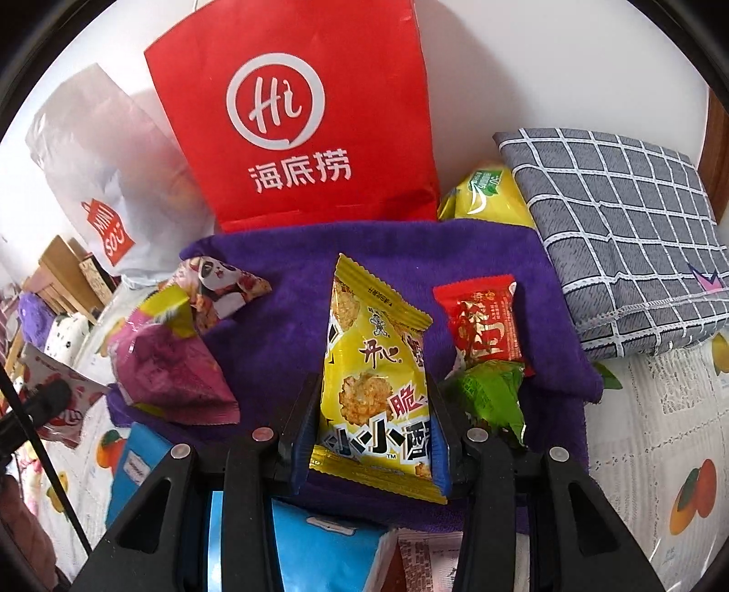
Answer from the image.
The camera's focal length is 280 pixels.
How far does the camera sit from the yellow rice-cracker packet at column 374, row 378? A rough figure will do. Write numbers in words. nine centimetres
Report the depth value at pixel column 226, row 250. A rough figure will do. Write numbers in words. twenty-seven centimetres
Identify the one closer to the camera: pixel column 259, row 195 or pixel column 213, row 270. pixel column 213, row 270
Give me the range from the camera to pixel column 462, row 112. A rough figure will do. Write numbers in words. twenty-three centimetres
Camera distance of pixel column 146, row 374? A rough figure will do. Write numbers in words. fourteen centimetres
